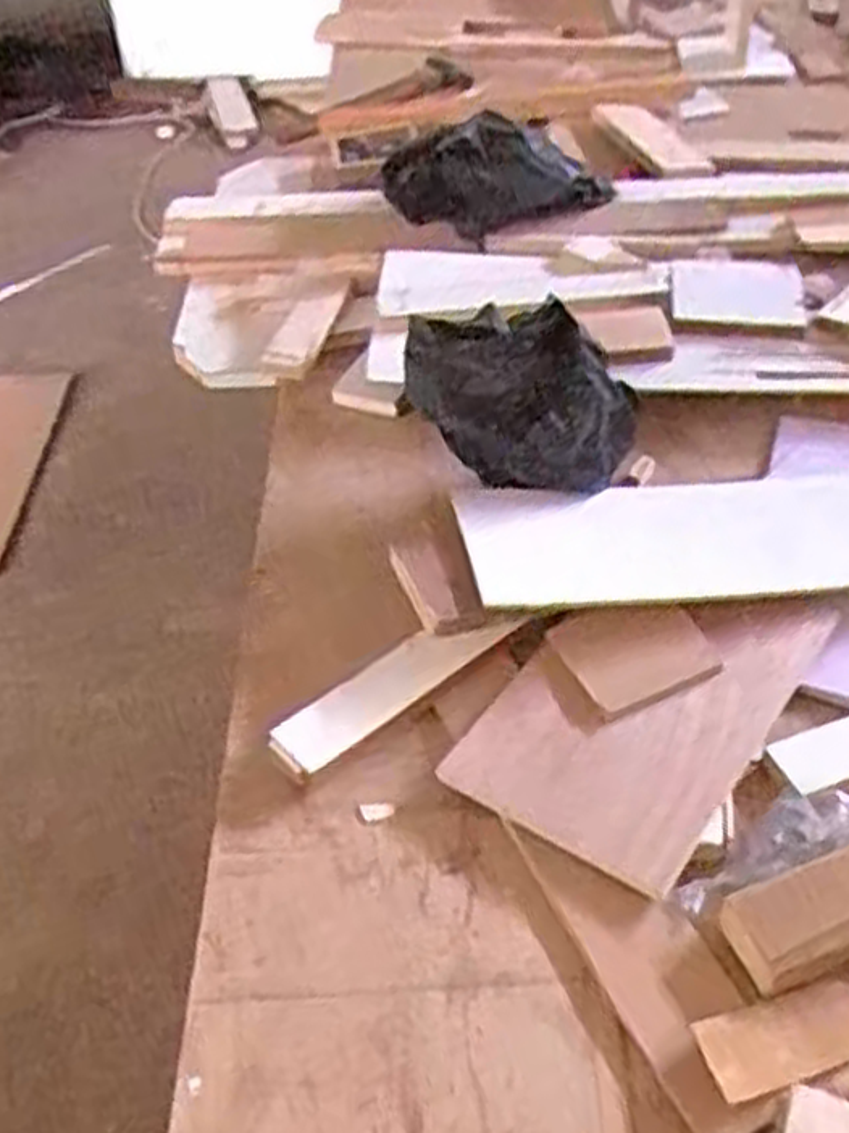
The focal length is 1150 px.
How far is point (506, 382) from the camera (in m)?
0.887
